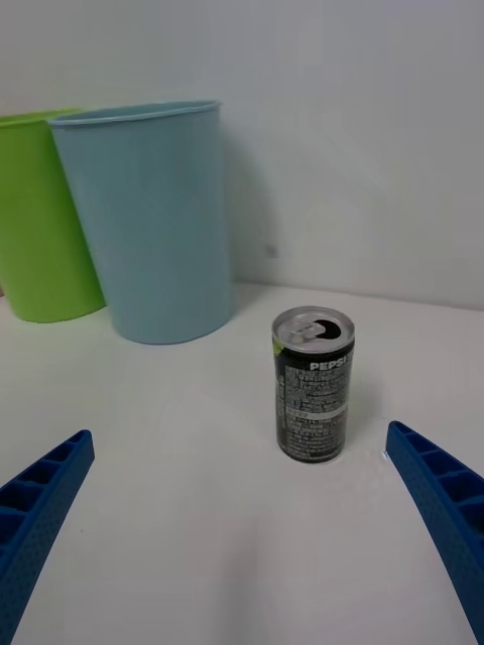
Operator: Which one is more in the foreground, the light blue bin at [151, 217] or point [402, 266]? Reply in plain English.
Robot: Of the light blue bin at [151, 217] and point [402, 266], the camera is closer to the light blue bin at [151, 217].
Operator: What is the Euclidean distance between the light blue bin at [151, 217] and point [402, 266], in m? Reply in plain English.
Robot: The real-world distance between the light blue bin at [151, 217] and point [402, 266] is approximately 0.292 metres.
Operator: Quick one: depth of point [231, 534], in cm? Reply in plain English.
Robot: Point [231, 534] is at a depth of 25.0 centimetres.
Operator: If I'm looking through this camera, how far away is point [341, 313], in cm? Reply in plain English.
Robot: Point [341, 313] appears at a camera distance of 26.7 centimetres.
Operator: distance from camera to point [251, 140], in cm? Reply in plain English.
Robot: From where the picture was taken, point [251, 140] is about 45.2 centimetres away.
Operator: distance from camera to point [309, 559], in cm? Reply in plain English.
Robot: Measured from the camera, point [309, 559] is 23.2 centimetres away.
